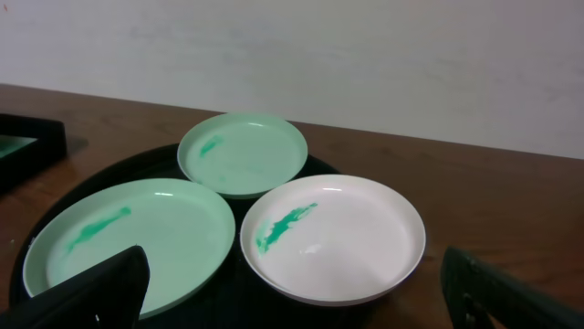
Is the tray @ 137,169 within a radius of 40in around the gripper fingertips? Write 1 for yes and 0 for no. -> 1
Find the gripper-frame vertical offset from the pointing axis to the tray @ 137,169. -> down: 4.2in
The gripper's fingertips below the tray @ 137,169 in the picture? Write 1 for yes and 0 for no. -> 1
